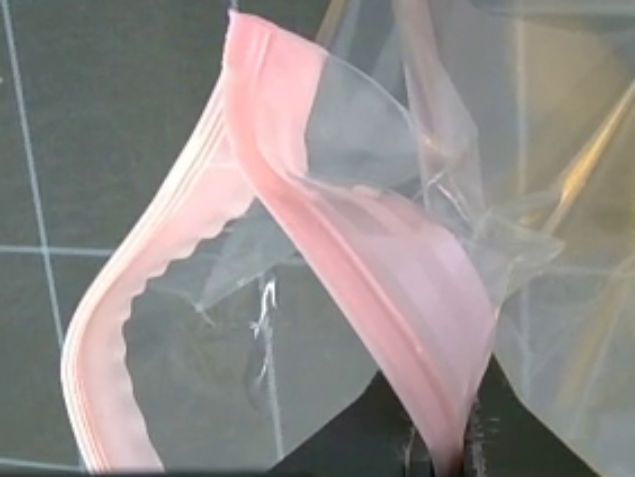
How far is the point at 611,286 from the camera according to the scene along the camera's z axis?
1.035 ft

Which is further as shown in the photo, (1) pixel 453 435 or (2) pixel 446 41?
(2) pixel 446 41

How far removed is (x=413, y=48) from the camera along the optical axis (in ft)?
1.132

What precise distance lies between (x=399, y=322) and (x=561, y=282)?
0.721 ft

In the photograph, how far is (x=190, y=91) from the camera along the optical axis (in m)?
0.356

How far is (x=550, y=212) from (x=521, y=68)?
0.057m

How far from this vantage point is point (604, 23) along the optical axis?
313mm

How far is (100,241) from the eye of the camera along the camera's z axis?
39.4 centimetres

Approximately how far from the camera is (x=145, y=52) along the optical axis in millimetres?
360

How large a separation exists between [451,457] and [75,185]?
326mm

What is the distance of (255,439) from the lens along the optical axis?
393 millimetres

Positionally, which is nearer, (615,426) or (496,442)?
(496,442)

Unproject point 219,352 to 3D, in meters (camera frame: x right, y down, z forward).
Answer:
(-0.041, 0.049, 0.390)

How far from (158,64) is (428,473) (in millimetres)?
298

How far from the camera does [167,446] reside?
1.372 ft

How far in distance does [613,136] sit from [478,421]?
0.241m

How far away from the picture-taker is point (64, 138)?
0.386 metres

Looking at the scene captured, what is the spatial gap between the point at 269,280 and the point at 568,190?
12.8cm

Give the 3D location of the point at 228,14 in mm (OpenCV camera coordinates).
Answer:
(-32, -84, 341)

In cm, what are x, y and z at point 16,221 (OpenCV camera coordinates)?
(-12.9, -0.7, 40.9)

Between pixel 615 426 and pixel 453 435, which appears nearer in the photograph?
pixel 453 435
